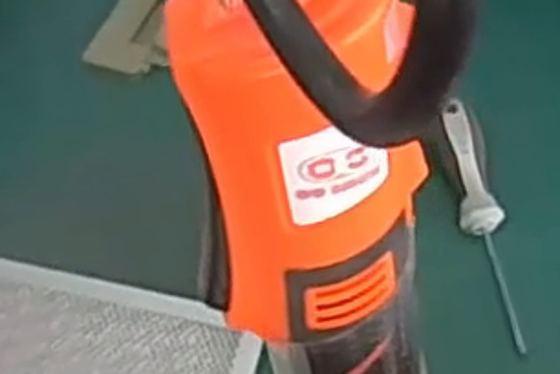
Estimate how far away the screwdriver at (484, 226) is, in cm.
61.4
